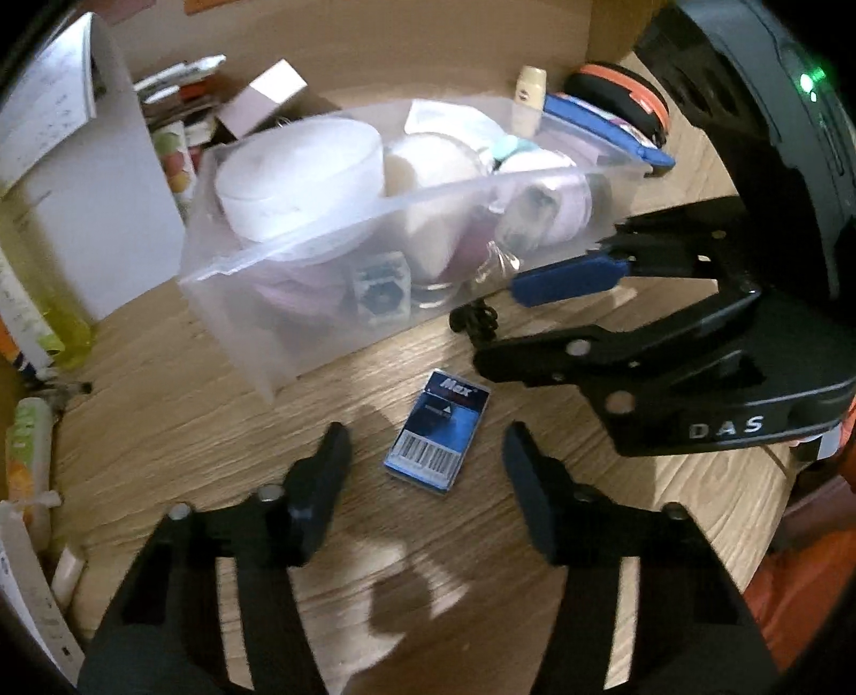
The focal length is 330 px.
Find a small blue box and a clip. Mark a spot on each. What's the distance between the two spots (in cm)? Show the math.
Small blue box: pixel (437, 439), depth ≈ 12.3 cm
Clip: pixel (474, 321), depth ≈ 15.4 cm
Difference in the image plane ≈ 5.1 cm
Depth difference = 15.4 - 12.3 = 3.1 cm
Distance = √(difference in the image plane² + depth difference²) = √(5.1² + 3.1²) = 6.0 cm
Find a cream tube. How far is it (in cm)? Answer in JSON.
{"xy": [527, 98], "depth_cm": 31.3}
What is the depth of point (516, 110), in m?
0.228
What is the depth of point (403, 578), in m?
0.096
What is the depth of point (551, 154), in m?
0.160
